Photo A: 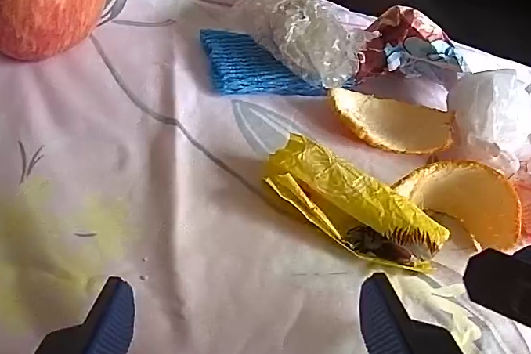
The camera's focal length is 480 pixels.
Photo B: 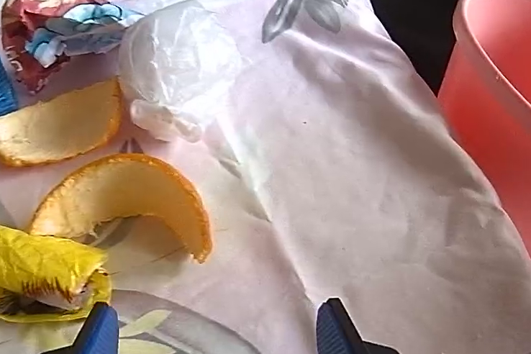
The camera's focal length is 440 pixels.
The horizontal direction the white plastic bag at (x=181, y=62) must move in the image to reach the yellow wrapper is left.
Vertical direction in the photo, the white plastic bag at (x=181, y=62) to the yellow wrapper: down.
